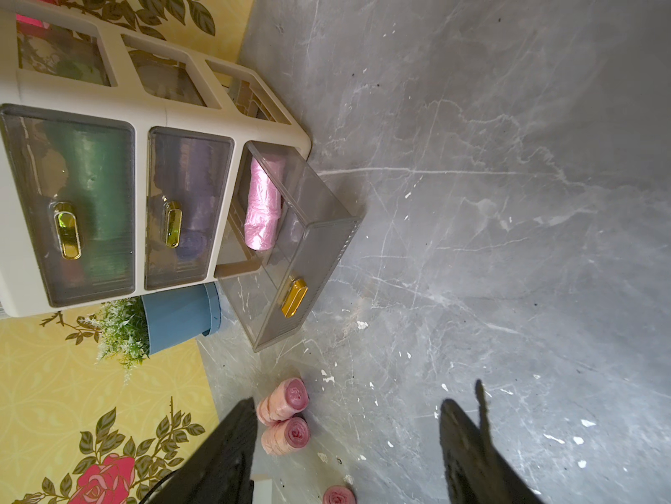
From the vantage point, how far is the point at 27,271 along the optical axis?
0.766 feet

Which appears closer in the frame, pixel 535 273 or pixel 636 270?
pixel 636 270

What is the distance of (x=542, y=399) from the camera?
181 millimetres

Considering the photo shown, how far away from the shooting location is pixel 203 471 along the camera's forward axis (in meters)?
0.07

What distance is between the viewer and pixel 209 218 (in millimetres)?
308

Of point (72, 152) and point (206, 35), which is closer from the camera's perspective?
point (72, 152)

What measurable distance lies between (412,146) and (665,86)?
0.444 feet

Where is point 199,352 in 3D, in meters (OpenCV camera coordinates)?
(-0.381, 0.263, 0.795)

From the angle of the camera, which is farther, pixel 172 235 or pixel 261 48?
pixel 261 48

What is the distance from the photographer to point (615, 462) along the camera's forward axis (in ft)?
0.52

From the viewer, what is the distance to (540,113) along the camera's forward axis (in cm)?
16.6

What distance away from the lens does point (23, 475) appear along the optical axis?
1.799 ft

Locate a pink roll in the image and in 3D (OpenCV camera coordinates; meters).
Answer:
[262,205], at (-0.085, -0.050, 0.332)

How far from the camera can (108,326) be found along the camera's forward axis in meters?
0.50

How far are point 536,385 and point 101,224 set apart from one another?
35.6 centimetres

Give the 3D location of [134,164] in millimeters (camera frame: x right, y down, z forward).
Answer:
(-161, -65, 229)

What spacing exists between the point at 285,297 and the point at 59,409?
696 mm
